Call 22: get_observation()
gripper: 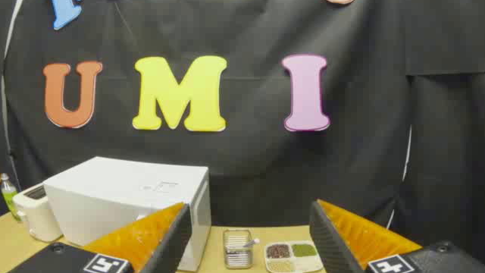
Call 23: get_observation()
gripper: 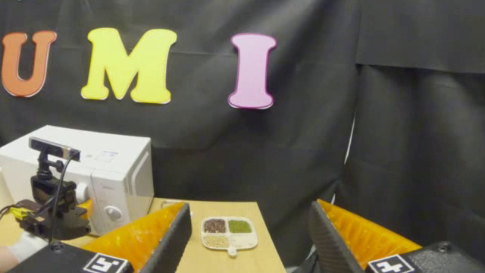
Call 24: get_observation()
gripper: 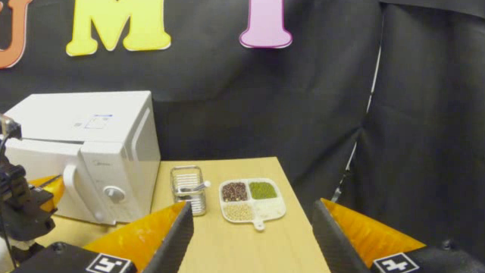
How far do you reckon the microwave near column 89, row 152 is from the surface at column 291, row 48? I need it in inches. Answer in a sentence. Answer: That's roughly 26.7 in.
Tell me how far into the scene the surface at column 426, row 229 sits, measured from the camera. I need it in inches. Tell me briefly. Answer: 23.9 in from the camera.
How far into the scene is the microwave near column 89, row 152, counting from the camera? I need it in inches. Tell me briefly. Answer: Estimated at 14.5 in.
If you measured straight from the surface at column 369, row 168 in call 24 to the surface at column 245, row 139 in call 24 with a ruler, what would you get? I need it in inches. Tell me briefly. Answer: Estimated: 21.8 in.
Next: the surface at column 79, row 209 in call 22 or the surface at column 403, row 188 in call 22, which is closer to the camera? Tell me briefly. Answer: Should be the surface at column 79, row 209 in call 22.
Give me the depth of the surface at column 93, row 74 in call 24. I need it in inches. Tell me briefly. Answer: Looks like 26.1 in.
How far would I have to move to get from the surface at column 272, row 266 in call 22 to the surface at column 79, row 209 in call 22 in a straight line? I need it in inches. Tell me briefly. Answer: Roughly 20.5 in.
